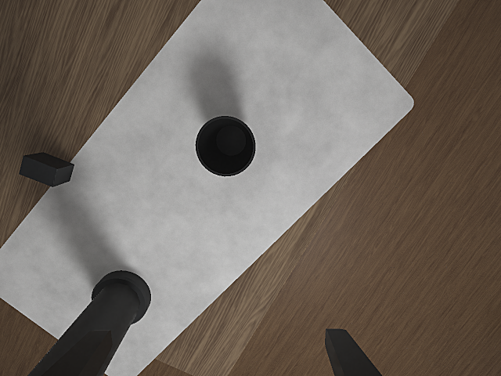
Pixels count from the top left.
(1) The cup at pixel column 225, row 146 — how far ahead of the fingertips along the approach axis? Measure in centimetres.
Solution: It's 35.6 cm.
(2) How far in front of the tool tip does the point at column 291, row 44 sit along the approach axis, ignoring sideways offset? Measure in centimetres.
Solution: It's 35.9 cm.
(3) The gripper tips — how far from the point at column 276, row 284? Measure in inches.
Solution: The point at column 276, row 284 is 16.2 in away.
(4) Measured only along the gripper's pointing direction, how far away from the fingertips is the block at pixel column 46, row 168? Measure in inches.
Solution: 12.7 in ahead.
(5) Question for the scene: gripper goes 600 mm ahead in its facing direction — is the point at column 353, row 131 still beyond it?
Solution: No
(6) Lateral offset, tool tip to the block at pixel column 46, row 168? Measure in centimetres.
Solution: Estimate: 26.3 cm to the left.
